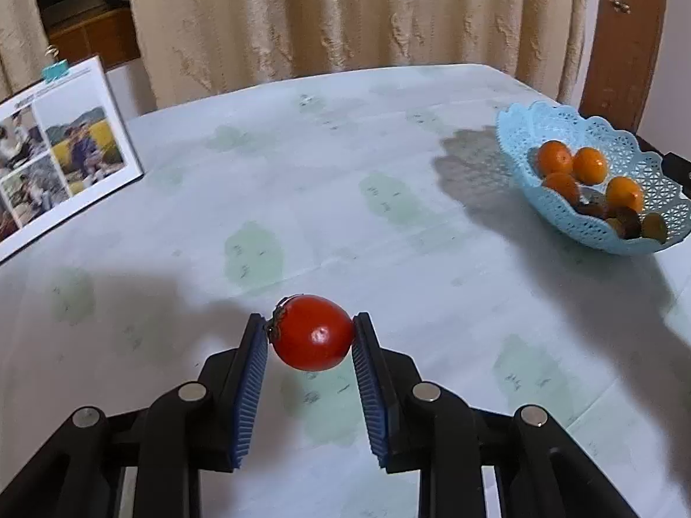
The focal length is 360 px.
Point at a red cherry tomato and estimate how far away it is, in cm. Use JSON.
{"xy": [311, 332], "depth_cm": 10.7}
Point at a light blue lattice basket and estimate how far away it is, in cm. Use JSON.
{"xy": [522, 129], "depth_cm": 30.8}
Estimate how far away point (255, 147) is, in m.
0.369
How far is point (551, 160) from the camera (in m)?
0.281
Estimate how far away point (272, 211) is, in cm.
29.2
